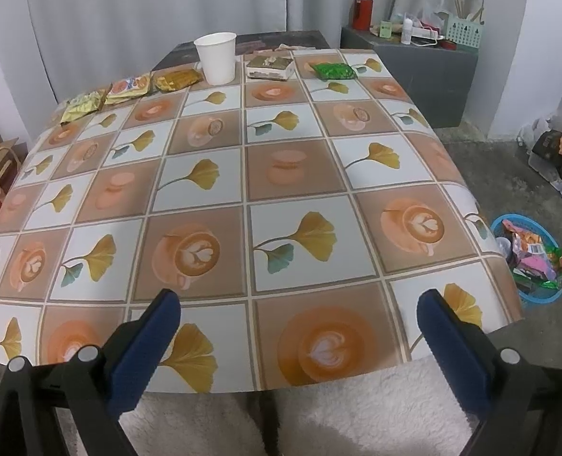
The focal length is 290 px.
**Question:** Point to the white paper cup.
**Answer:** (216, 57)

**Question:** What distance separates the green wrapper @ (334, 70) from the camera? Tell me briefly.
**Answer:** That's 0.406 meters.

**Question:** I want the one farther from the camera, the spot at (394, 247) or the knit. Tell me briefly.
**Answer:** I'd need a view that shows the knit, and this one doesn't.

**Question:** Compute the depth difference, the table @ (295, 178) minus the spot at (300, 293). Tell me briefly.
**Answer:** It's 0.073 meters deeper.

